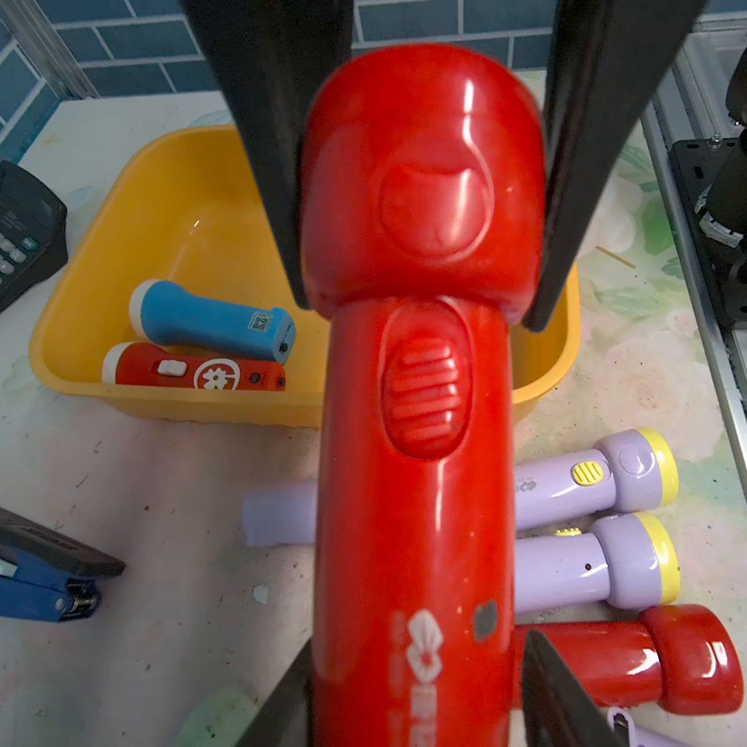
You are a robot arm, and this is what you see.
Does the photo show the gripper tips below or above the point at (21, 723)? above
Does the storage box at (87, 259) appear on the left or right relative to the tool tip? left
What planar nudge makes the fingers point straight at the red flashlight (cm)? left by 0.1 cm, up by 5.2 cm
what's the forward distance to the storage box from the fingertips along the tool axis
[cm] 25.0 cm
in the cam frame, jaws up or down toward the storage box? up
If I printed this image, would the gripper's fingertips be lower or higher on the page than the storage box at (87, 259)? lower
